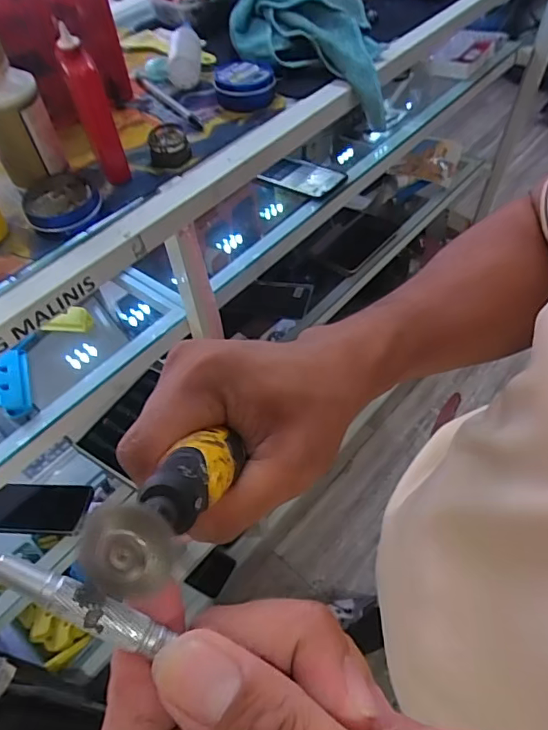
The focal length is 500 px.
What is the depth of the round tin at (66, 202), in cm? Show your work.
Endpoints: (21, 202), (102, 202)
Actual span ≈ 6.8 cm
Span in the image = 102 − 21 = 81 px
Distance from the camera = focal length × actual span / span in the image = 500 × 6.8 / 81 = 42.0 cm
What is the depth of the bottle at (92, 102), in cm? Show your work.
Endpoints: (59, 20), (121, 184)
Actual span ≈ 14.7 cm
Span in the image = √((121 − 59)² + (184 − 20)²) = 175 px
Distance from the camera = focal length × actual span / span in the image = 500 × 14.7 / 175 = 42.0 cm
